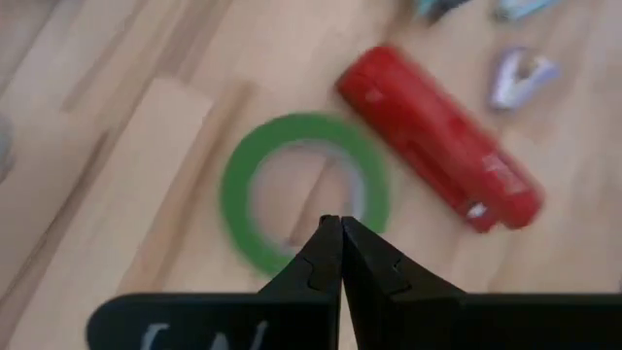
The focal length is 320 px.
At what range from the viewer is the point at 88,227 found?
207 millimetres

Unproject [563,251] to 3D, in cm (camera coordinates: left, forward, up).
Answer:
(-24.0, 29.9, -7.0)

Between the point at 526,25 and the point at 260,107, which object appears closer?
the point at 260,107

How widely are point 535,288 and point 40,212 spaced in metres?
0.403

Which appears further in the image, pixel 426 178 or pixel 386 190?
pixel 426 178

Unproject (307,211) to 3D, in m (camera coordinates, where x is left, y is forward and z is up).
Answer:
(0.005, 0.241, -0.025)

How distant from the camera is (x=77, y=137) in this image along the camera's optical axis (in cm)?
20.5

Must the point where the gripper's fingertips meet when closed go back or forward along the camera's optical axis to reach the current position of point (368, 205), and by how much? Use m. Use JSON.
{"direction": "forward", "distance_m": 0.116}

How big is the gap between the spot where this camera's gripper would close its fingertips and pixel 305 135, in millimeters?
118

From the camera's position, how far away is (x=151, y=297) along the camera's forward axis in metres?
0.035

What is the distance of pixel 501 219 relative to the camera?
0.222 meters

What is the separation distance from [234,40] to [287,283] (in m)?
0.212

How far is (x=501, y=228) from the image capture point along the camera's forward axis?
0.926ft

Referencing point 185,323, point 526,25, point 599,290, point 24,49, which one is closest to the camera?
point 185,323

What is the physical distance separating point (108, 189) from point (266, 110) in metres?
0.120

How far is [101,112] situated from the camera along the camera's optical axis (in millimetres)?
208

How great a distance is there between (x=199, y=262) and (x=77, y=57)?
0.159 metres

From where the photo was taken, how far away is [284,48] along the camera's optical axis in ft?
0.774

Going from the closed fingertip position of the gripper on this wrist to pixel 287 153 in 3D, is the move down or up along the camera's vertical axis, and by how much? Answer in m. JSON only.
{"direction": "up", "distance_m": 0.038}

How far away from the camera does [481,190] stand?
21.5 cm

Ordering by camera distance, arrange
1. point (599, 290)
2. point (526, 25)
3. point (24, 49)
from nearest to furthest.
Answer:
point (24, 49)
point (526, 25)
point (599, 290)

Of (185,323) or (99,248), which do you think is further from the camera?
(99,248)

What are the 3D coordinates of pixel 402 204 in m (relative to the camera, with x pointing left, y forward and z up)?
(-0.074, 0.259, -0.022)

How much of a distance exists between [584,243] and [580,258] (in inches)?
0.58

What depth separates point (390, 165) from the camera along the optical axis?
256mm

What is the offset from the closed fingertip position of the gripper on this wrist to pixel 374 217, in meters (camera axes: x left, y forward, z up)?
(-0.034, 0.117, -0.009)

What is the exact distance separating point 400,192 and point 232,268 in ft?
0.474
